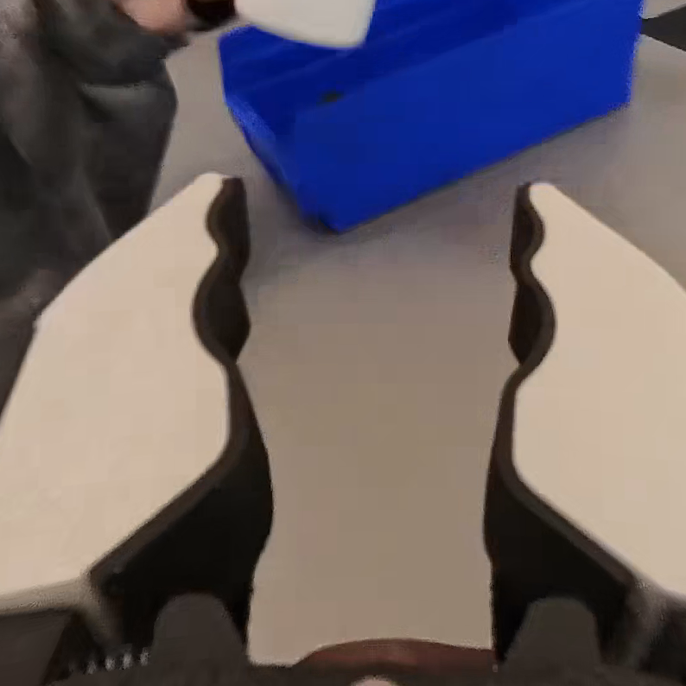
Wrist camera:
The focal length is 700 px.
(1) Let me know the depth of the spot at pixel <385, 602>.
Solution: 0.30 metres.
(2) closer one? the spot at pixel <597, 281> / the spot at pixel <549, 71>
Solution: The spot at pixel <597, 281>.
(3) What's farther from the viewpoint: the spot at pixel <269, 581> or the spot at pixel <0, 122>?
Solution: The spot at pixel <0, 122>.
